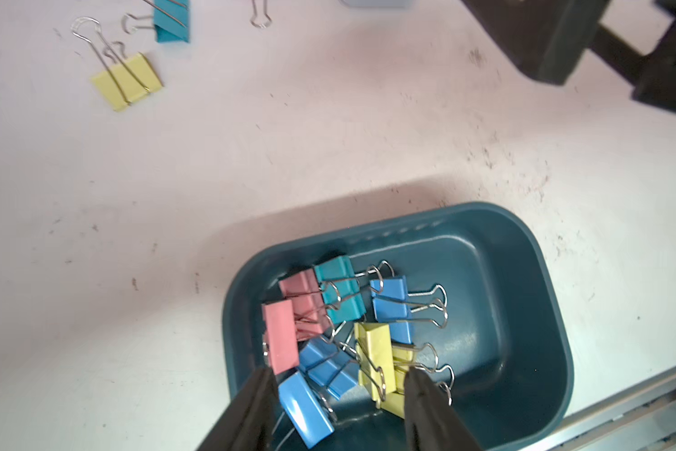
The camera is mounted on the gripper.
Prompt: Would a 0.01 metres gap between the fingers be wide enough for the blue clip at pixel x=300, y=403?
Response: no

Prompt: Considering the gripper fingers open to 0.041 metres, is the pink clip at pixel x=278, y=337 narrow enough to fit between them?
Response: yes

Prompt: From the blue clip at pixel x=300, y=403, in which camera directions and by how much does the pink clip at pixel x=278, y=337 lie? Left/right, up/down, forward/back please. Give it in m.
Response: 0.018 metres left / 0.045 metres up / 0.008 metres forward

